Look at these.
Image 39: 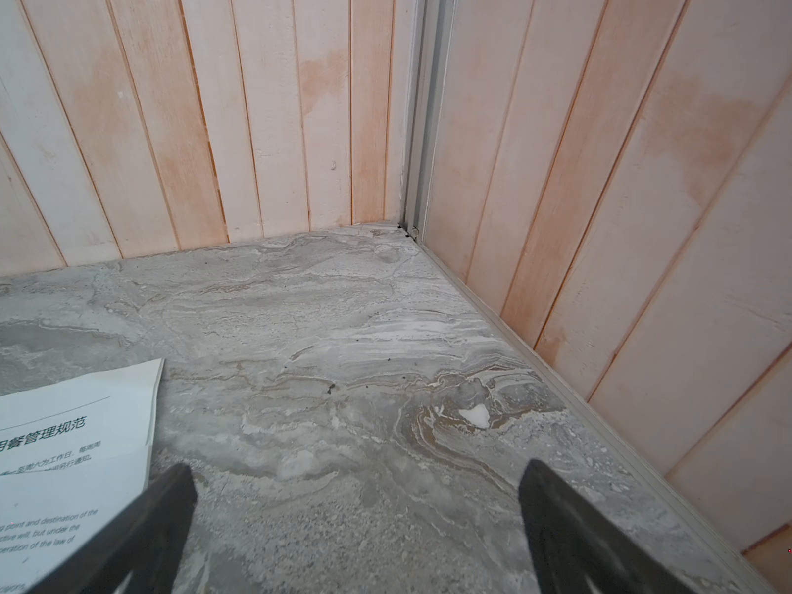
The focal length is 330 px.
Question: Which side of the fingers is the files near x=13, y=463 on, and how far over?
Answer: It comes to 215 millimeters left.

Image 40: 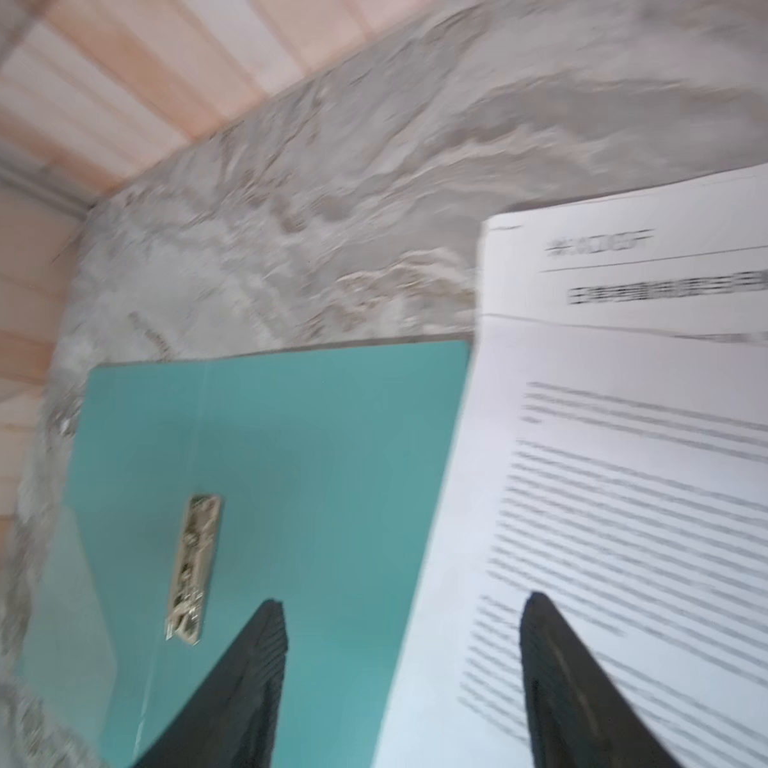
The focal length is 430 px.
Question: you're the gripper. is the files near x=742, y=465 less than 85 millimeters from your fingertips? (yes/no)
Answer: No.

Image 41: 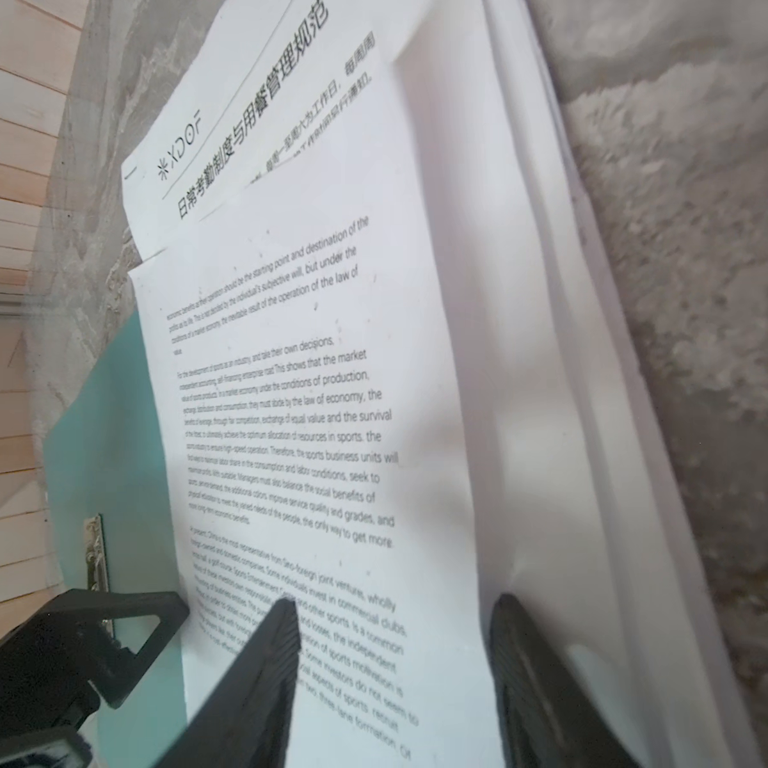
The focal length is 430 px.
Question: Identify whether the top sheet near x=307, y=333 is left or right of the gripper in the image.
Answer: Pretty sure it's left.

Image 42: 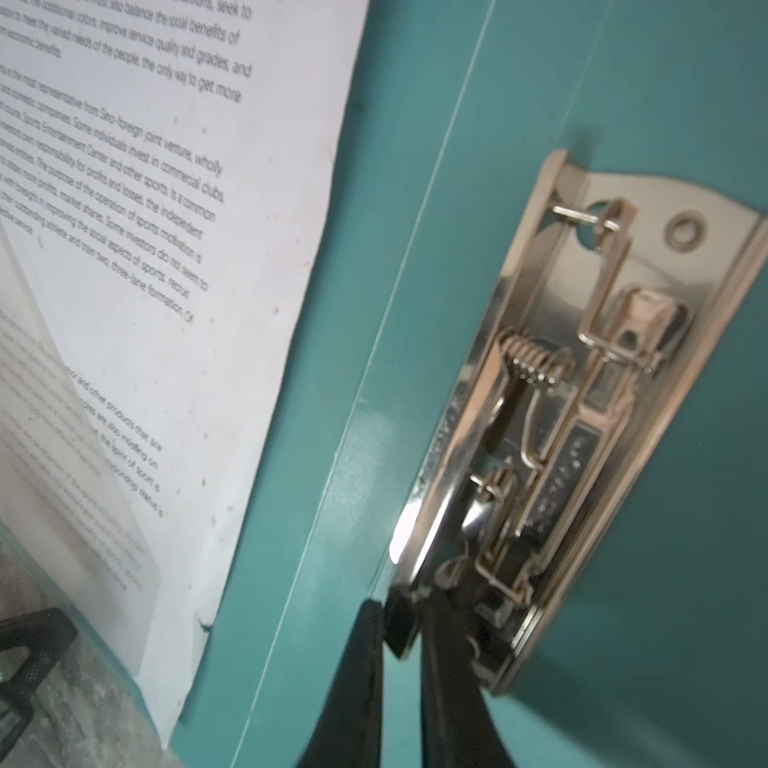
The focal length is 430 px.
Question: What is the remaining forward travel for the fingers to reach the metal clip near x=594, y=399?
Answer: 5 millimeters ahead.

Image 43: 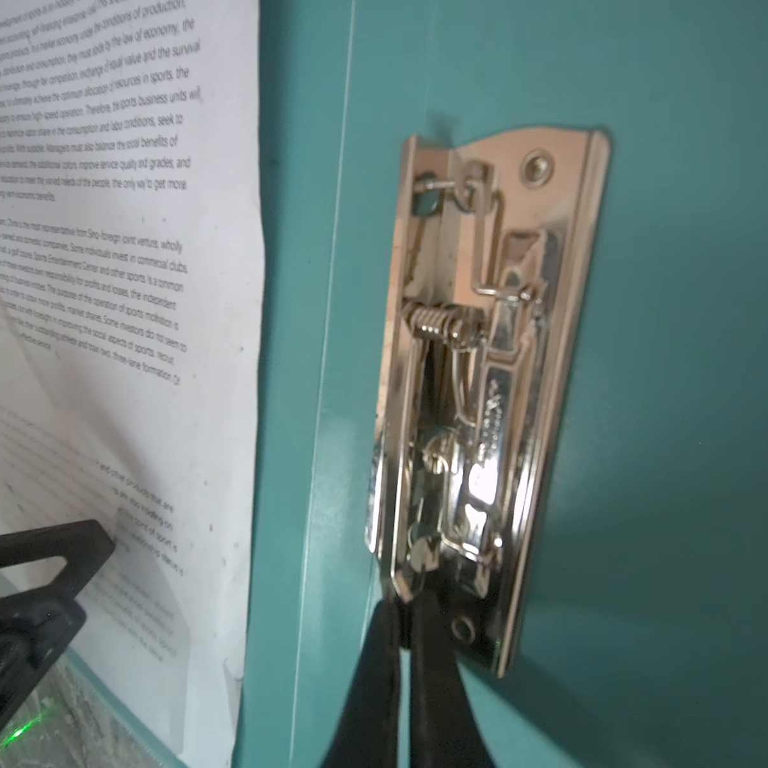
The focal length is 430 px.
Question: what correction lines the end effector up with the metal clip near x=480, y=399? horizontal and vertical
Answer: 17 millimeters right and 47 millimeters up to line up with the metal clip near x=480, y=399.

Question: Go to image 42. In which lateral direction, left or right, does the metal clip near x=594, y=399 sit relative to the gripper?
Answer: I'm going with right.

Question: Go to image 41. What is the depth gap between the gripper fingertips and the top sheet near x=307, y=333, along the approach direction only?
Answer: About 69 millimeters.

